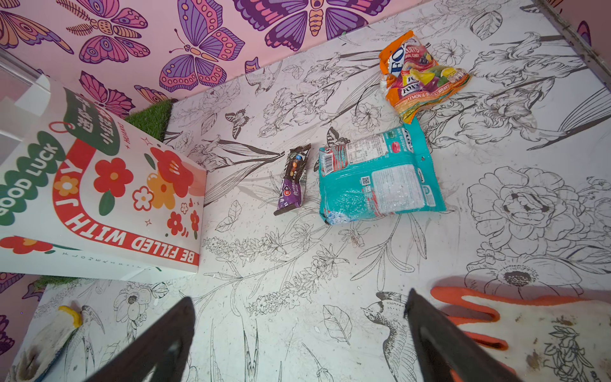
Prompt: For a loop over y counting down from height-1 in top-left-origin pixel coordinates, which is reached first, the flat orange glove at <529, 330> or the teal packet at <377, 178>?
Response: the flat orange glove

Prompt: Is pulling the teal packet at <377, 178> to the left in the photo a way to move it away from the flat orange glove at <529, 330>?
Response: yes

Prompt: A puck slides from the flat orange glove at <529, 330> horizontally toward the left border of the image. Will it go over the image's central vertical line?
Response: yes

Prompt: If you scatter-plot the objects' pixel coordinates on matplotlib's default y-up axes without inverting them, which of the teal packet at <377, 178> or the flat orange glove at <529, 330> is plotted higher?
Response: the flat orange glove

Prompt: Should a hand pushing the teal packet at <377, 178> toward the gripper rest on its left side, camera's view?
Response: no

